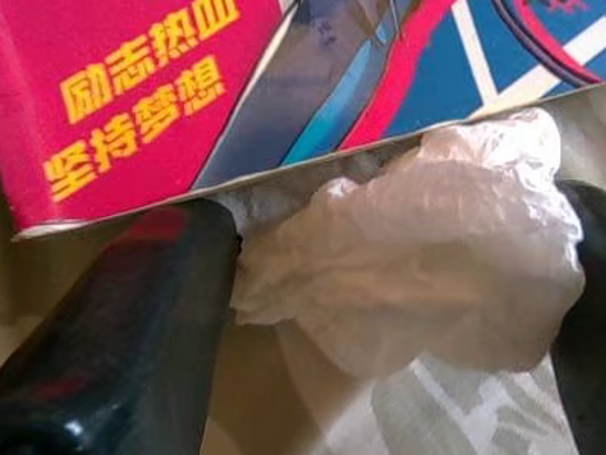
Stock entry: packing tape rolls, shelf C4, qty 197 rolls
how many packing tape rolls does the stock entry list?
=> The entry lists 197 rolls of packing tape.
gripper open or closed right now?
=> The gripper is open, with its two black fingers well apart.
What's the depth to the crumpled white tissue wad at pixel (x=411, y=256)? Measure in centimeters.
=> 8 centimeters
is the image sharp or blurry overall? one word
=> Blurry
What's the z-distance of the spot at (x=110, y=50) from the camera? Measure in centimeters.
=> 9 centimeters
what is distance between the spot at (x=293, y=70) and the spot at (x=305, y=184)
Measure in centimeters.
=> 2 centimeters
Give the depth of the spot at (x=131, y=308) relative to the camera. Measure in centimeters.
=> 6 centimeters
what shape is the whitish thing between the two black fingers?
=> irregular crumpled lump
